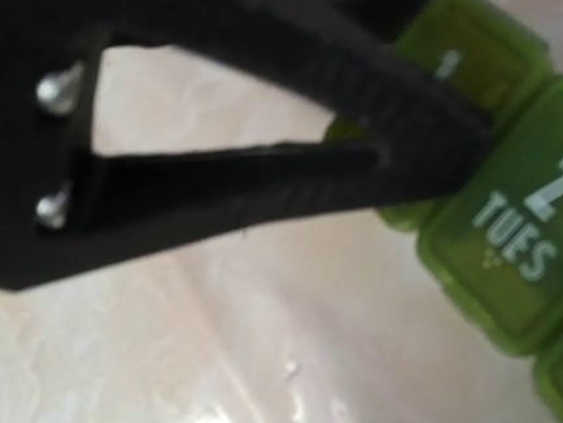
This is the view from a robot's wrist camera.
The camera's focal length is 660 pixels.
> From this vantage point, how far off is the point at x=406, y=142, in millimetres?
Depth: 95 mm.
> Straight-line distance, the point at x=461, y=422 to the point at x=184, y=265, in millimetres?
I'd say 82 mm.
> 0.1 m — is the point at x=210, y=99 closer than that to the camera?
Nope.
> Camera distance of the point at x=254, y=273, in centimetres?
Estimated at 15.7 cm.
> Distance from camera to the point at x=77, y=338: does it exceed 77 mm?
Yep.
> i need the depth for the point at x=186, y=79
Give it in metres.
Roughly 0.190 m.
